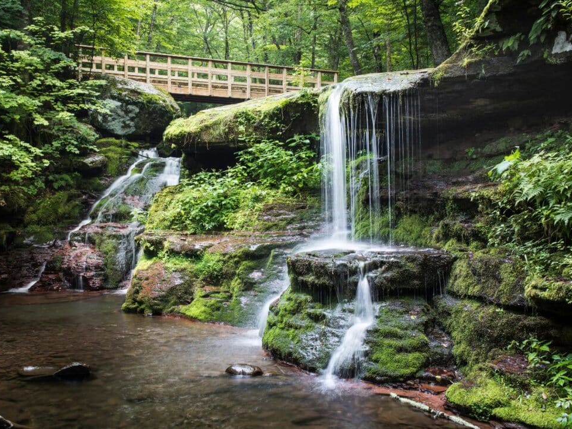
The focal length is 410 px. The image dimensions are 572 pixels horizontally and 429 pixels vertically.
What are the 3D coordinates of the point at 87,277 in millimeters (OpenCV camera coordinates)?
(-5119, 1635, 10574)

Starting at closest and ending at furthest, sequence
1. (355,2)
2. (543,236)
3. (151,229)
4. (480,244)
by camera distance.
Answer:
(543,236) < (480,244) < (151,229) < (355,2)

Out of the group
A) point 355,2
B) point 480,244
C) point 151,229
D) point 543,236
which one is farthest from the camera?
point 355,2

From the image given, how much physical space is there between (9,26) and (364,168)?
41.7 ft

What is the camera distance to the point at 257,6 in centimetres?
2594

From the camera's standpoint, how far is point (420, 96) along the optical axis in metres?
8.06

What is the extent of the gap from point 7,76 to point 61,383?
456 inches

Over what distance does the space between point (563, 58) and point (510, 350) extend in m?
5.04

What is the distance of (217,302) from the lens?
7.66 meters

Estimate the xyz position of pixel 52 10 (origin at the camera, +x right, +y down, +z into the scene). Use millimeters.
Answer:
(-9237, -8043, 16180)

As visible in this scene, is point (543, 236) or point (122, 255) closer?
point (543, 236)

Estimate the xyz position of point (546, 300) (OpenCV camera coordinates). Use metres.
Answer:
(2.60, 0.86, 4.09)

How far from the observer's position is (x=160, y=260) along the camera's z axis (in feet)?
28.5

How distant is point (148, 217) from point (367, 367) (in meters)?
8.09

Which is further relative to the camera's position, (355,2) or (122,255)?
(355,2)

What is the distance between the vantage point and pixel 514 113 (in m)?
8.50

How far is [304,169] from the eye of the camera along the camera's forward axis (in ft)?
33.3

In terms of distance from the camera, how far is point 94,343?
6111mm

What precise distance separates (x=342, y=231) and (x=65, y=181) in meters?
10.1

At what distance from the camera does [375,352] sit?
4.93 m

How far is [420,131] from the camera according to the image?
9.16 metres

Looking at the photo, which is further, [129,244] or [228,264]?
[129,244]

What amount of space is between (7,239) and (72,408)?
910cm
